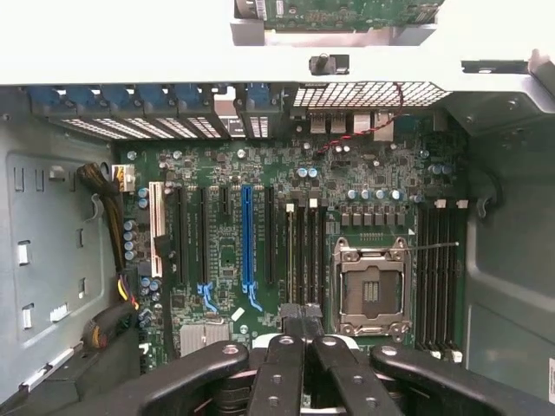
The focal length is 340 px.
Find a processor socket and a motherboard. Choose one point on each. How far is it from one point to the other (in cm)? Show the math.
Processor socket: at (370, 282), depth ≈ 32.5 cm
Motherboard: at (340, 225), depth ≈ 32.4 cm
Offset across the image ≈ 6.1 cm
Depth offset = 32.5 - 32.4 = 0.1 cm
Distance = sqrt(offset across the image^2 + depth offset^2) = sqrt(6.1^2 + 0.1^2) = 6.1 cm
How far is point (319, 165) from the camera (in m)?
0.320
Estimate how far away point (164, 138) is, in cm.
30.1
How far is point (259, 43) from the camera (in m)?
0.324
